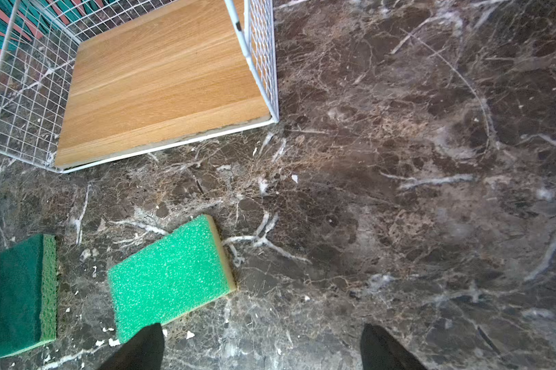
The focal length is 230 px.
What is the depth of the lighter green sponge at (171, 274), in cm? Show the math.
Actual size ≈ 12.0 cm
Edge pixels: (113, 302), (225, 249)
Size in pixels = √((225 − 113)² + (302 − 249)²) = 124 px
Depth = focal length × actual size ÷ size in pixels = 230 × 12.0 ÷ 124 = 22.3 cm
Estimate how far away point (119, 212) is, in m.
0.27
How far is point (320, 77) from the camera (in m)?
0.23
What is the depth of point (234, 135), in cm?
24.3
